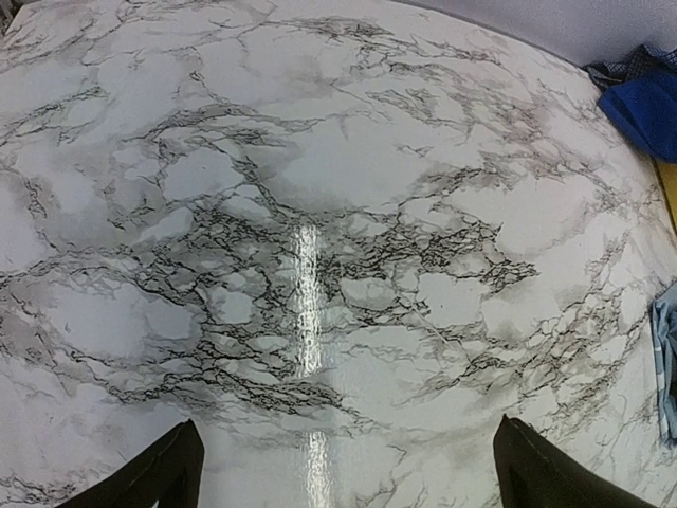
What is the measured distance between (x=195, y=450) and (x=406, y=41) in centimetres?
38.1

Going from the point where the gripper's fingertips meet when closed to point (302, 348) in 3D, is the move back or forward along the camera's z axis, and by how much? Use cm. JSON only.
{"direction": "forward", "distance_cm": 13.3}

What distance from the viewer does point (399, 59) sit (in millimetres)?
310

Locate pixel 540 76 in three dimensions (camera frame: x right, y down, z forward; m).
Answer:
(0.252, -0.238, 0.373)

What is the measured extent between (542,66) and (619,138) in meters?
0.163

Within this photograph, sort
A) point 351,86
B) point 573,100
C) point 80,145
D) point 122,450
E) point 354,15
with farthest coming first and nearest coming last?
point 573,100
point 354,15
point 351,86
point 80,145
point 122,450

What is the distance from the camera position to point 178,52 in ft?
0.829

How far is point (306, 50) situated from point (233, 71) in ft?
0.232

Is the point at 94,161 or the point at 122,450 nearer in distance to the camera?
the point at 122,450

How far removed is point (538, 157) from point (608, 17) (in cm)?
29.9

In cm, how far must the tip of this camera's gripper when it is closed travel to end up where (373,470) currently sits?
15.5

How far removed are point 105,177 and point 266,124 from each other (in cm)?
12.9

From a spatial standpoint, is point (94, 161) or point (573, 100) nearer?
point (94, 161)

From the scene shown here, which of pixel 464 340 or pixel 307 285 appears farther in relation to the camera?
pixel 464 340

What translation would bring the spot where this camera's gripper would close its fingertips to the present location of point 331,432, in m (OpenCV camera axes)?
(-0.010, 0.060, 0.125)

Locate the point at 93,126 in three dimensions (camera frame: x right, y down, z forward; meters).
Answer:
(-0.199, -0.106, 0.220)

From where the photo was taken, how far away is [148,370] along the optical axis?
197 millimetres

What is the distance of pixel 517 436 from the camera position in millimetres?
79

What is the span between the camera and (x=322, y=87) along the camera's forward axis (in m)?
0.278

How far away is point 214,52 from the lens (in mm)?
261

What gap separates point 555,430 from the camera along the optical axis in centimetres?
26.0

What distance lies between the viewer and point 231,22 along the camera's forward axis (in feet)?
0.896

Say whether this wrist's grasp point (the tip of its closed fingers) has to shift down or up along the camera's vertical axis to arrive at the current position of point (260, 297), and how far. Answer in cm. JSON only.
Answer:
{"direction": "up", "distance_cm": 2.9}

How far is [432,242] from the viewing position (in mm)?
269

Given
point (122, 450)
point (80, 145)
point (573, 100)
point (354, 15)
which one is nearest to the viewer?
point (122, 450)

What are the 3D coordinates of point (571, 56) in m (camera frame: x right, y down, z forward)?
(0.361, -0.326, 0.426)

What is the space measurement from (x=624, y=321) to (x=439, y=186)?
273 millimetres
